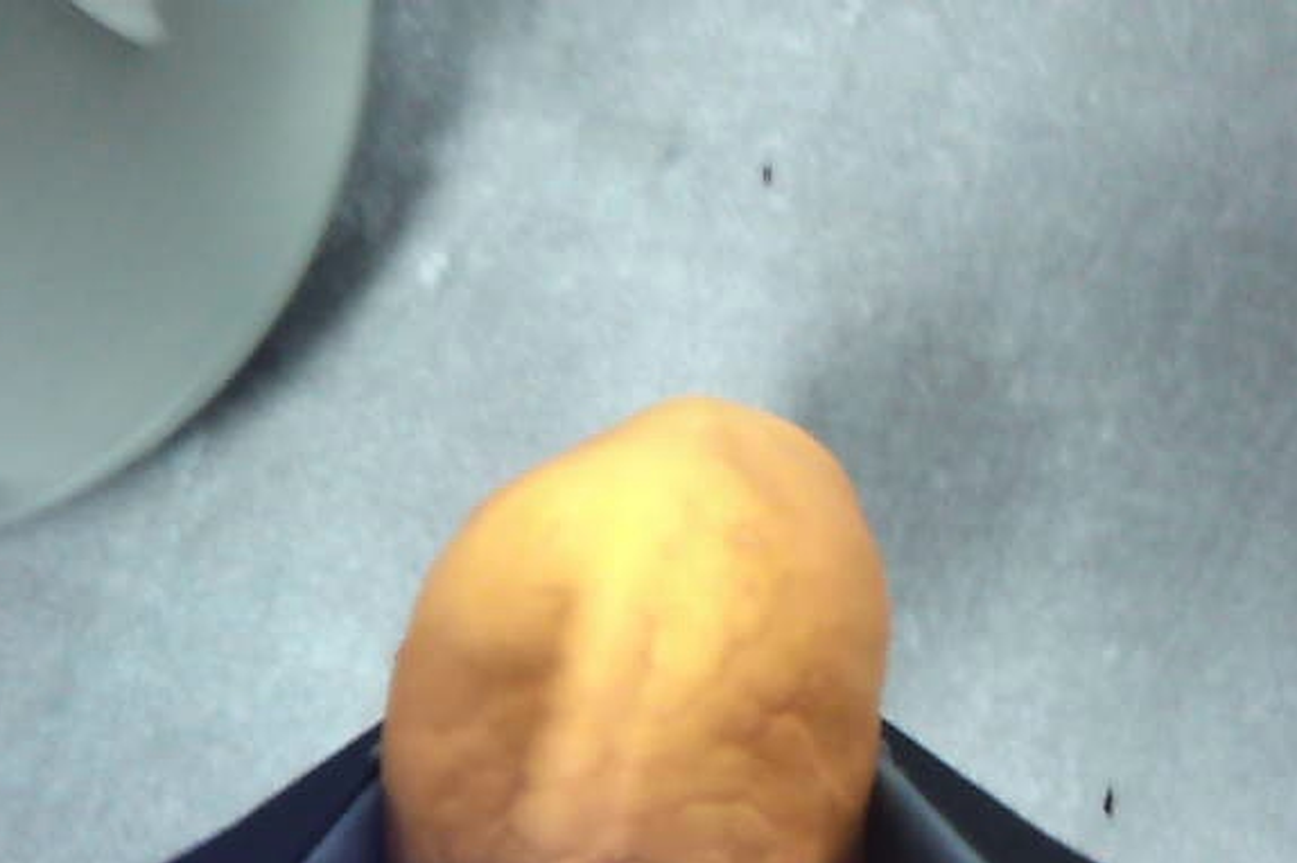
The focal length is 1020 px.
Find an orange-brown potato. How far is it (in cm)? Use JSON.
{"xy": [631, 733], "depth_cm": 8.8}
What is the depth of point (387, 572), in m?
0.259
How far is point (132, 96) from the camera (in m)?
0.172
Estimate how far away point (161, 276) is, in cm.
20.1
